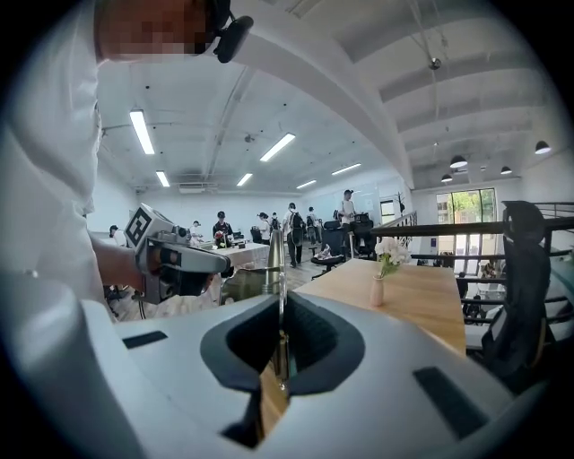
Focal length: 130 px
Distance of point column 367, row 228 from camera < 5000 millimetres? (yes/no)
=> Yes
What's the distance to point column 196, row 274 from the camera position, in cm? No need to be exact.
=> Approximately 20 centimetres.
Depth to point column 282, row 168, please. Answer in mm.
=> Its depth is about 5417 millimetres.
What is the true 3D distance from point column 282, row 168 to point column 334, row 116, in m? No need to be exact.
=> Around 3.03 metres, point to point.
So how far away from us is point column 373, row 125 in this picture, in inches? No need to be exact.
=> Its depth is about 47 inches.
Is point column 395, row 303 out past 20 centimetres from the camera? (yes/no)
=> Yes
